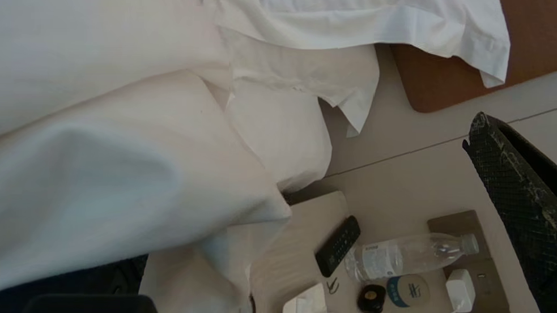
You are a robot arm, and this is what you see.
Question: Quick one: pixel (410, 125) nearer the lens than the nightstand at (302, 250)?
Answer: no

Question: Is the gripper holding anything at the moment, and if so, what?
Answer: No, the gripper doesn't appear to be holding anything.

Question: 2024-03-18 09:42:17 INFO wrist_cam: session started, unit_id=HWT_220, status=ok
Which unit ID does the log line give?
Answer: HWT_220

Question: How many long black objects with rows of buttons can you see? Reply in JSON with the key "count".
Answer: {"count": 1}

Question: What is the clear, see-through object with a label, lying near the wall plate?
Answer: A plastic bottle

